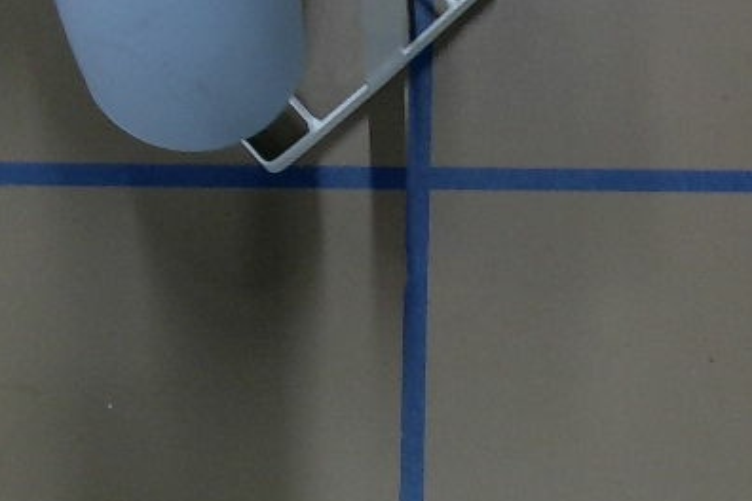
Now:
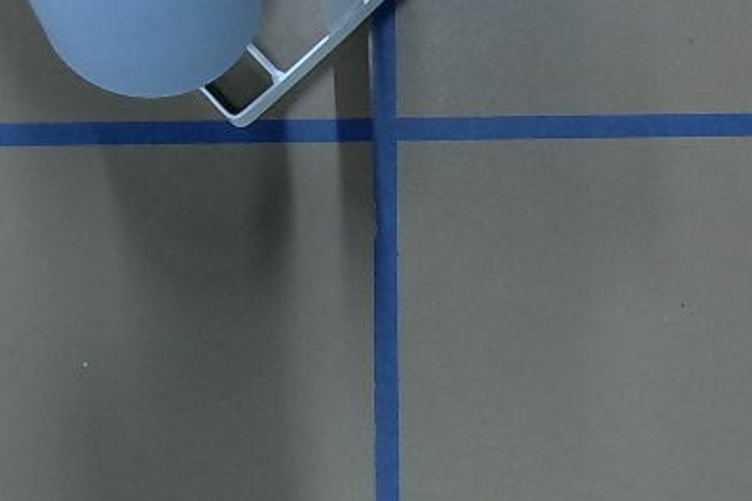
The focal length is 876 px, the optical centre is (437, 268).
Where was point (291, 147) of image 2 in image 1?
[323, 192]
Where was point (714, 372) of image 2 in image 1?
[737, 428]
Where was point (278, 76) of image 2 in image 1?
[314, 124]
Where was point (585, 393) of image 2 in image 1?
[610, 446]
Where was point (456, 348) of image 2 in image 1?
[483, 398]
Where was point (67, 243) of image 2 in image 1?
[97, 284]
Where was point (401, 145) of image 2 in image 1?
[434, 193]
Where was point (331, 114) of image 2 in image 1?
[365, 161]
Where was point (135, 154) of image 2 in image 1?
[168, 196]
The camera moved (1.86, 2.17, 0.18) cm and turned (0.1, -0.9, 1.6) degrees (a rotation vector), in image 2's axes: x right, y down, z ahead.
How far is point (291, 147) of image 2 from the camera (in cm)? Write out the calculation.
Match in image 1: (323, 192)
Lens distortion: small
With the camera's turn undone = (323, 192) rotated by (-0.1, 0.9, -1.6) degrees = (335, 197)
Shift in y = 197 − 147 = 50 px
Pixels from centre = 197 − 268 = -71 px
Depth = (focal length × move down − pixels from centre × move ahead) / shift = (876 × 2.17 − (-71) × 0.18) / 50 = (1900.92 − (-12.78)) / 50 = 1913.7 / 50 = 38.3 cm
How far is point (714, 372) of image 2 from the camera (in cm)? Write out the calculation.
Match in image 1: (737, 428)
Lens distortion: small
With the camera's turn undone = (737, 428) rotated by (-0.1, 0.9, -1.6) degrees = (757, 422)
Shift in y = 422 − 372 = 50 px
Pixels from centre = 422 − 268 = 154 px
Depth = (focal length × move down − pixels from centre × move ahead) / shift = (876 × 2.17 − 154 × 0.18) / 50 = (1900.92 − 27.72) / 50 = 1873.2 / 50 = 37.5 cm
